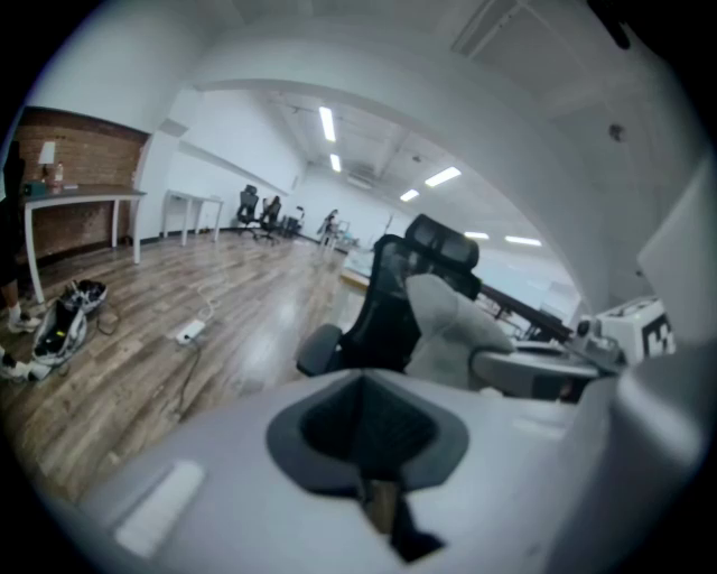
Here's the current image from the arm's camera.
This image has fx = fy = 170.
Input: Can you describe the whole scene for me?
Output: This is a wide fisheye view of a bright, open office-like room with white walls, a wood-look floor and long ceiling lights. A black mesh chair stands near the middle, with white-legged tables and more chairs farther back. A bag and a power strip with cords lie on the floor to the left.
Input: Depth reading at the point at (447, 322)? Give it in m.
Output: Approximately 0.13m
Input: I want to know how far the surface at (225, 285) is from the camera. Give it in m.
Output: Approximately 1.48m
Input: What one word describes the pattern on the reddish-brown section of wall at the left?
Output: Brick
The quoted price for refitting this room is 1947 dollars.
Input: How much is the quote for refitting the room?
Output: 1947 dollars
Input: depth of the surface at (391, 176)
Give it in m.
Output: Approximately 4.91m
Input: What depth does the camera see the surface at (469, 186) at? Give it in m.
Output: Approximately 3.41m
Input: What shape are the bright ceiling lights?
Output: They are long, narrow rectangles.
